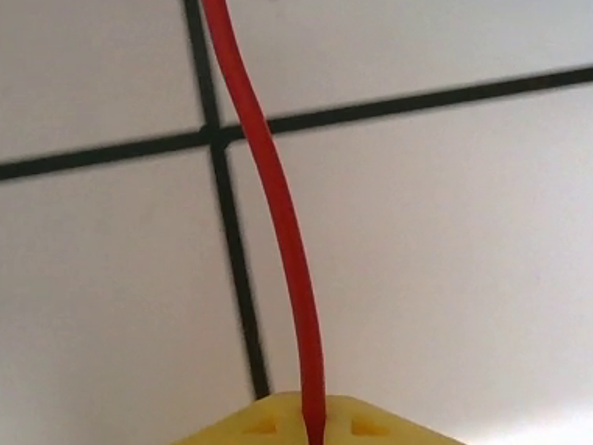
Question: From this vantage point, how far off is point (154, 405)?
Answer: approx. 0.118 meters

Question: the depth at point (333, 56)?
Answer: approx. 0.122 meters

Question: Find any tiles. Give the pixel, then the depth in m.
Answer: (503, 265), 0.126 meters

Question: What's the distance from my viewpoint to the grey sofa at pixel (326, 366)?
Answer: not in the image

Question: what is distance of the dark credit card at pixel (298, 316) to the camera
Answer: no dark credit card visible

